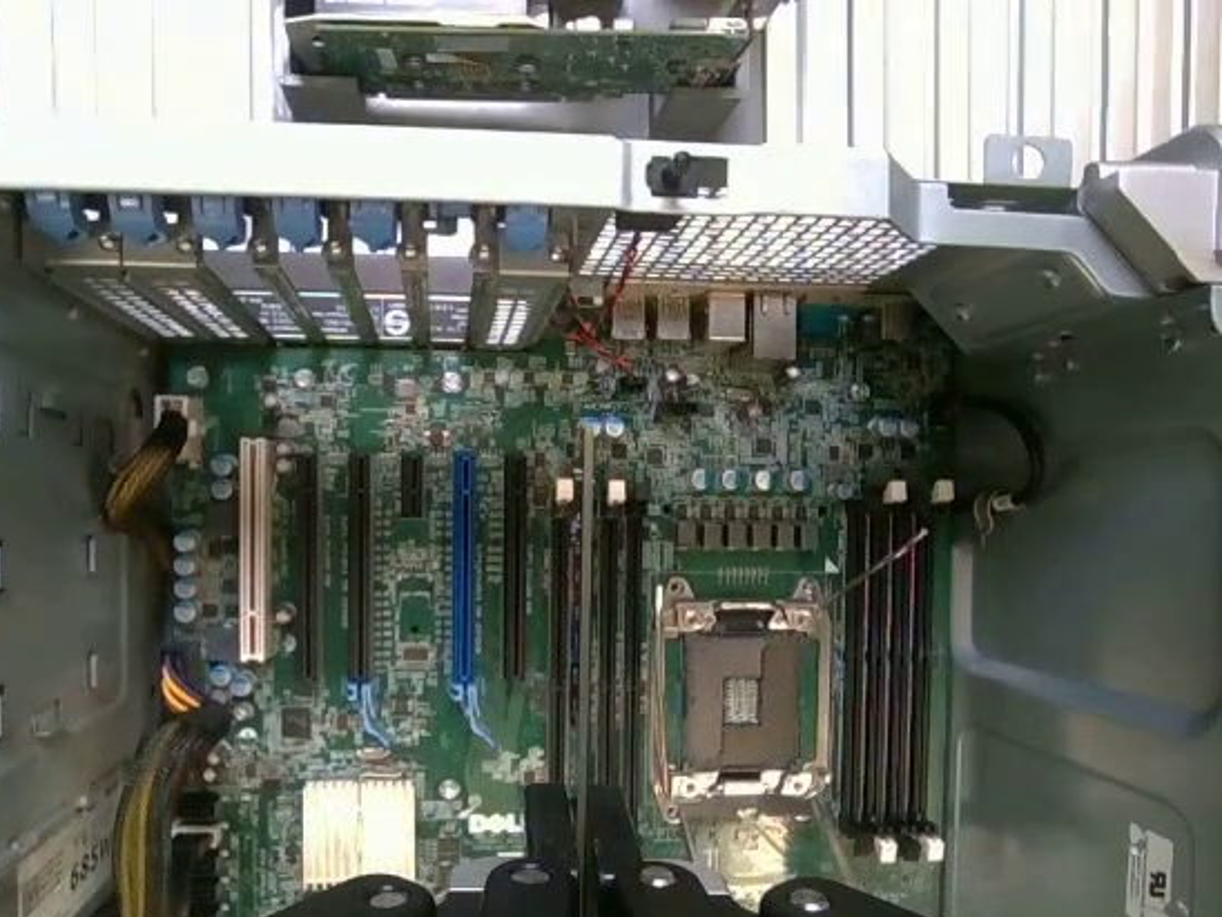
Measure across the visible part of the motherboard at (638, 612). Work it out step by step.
True size: about 32.3 cm
Opposite edges: (168, 623), (946, 606)
Apparent size = sqrt((946 - 168)^2 + (623 - 606)^2) = 778 px
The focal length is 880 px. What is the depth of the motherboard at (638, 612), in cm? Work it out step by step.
Distance = focal length * true size / apparent size = 880 * 32.3 / 778 = 36.5 cm
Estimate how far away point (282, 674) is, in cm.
35.3
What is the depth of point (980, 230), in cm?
23.0
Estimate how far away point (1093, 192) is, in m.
0.227
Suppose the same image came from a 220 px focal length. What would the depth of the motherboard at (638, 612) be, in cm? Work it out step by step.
Distance = focal length * true size / apparent size = 220 * 32.3 / 778 = 9.1 cm
